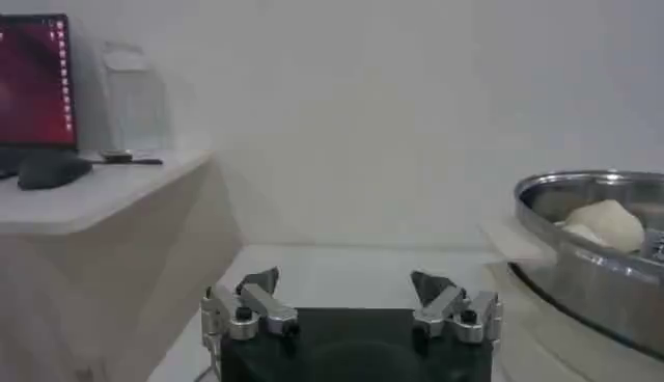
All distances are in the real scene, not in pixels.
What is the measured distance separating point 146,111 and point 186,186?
0.167m

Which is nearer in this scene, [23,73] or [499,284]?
[499,284]

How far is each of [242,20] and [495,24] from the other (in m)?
0.439

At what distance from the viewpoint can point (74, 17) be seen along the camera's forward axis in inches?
25.54

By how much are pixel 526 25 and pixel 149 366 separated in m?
1.136

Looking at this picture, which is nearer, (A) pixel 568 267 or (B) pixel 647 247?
(A) pixel 568 267

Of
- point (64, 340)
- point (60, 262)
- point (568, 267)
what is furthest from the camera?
point (64, 340)

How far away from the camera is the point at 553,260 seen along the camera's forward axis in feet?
1.010

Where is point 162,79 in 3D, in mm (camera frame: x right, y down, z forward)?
(-327, -219, 665)

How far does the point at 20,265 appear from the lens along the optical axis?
836 mm

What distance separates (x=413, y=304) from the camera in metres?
0.544

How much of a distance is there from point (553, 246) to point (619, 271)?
5.4cm

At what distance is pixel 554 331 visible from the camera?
321 millimetres

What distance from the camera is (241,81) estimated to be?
25.52 inches

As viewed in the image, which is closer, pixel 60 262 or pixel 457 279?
pixel 457 279

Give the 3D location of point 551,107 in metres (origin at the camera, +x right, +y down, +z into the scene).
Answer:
(0.392, -0.149, 0.602)

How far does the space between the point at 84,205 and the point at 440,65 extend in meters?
0.581

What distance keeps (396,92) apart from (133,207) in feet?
2.009

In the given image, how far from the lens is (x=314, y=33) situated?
0.606 m

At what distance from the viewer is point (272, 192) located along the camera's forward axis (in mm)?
712

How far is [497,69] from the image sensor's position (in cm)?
59.1

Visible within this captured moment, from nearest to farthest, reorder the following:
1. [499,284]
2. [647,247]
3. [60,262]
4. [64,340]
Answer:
[499,284] → [647,247] → [60,262] → [64,340]

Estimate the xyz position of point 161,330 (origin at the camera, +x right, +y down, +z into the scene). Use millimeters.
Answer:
(-422, 347, 851)
